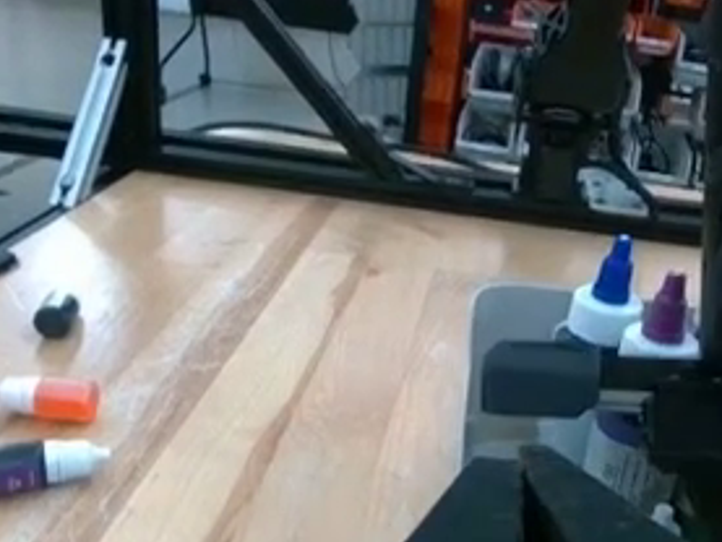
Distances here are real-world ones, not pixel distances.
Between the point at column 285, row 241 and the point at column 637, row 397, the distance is 0.41 meters.
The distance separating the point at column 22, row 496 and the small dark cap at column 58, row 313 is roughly 0.14 meters.
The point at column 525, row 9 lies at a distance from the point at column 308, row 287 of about 1.83 meters.
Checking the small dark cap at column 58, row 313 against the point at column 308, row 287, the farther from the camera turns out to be the point at column 308, row 287.
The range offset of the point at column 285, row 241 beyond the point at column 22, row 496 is 0.28 meters.
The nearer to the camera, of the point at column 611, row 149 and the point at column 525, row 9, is the point at column 611, row 149.
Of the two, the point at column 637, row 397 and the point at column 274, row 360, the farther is the point at column 274, row 360.
